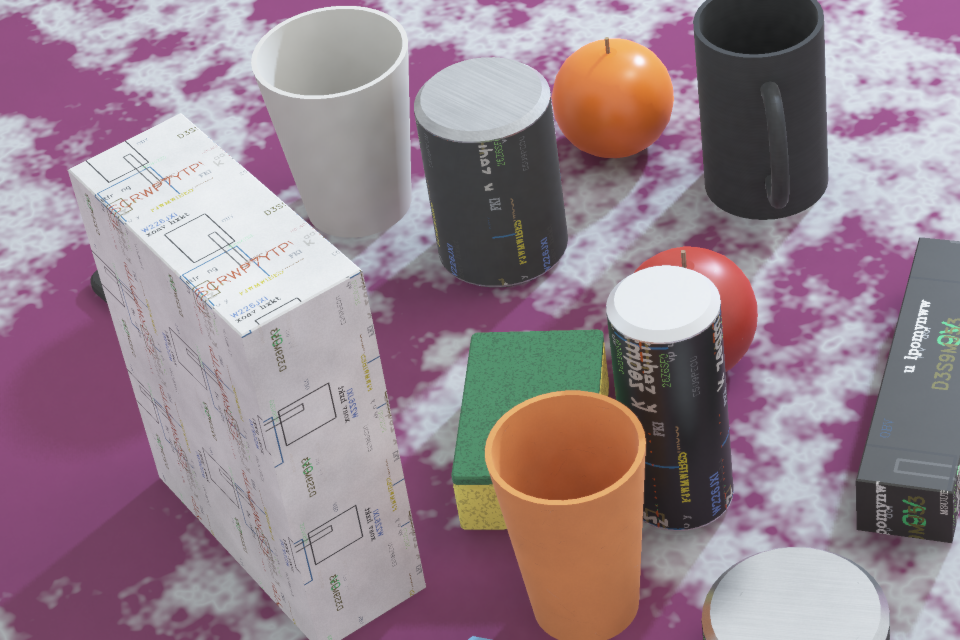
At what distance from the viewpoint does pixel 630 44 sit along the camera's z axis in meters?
1.369

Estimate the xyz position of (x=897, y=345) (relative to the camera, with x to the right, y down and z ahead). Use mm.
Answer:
(211, 13, 1194)

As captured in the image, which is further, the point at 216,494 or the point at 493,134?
the point at 493,134

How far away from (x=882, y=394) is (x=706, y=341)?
129mm

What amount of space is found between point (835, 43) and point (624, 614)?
0.481 meters

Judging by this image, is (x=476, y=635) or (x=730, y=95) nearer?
(x=476, y=635)

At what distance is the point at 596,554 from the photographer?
1.070 m

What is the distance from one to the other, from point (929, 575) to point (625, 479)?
0.578ft

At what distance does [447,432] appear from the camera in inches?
48.73

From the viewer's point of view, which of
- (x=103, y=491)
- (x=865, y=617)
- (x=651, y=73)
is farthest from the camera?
(x=651, y=73)

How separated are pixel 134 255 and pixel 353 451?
0.439ft

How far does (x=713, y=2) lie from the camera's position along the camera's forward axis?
1307 millimetres

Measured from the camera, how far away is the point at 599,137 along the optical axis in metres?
1.359

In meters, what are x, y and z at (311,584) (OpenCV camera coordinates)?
(-0.079, 0.124, 1.106)

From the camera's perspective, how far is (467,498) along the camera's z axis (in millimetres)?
1166

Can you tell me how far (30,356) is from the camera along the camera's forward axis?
4.341ft

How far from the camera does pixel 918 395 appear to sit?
45.89 inches
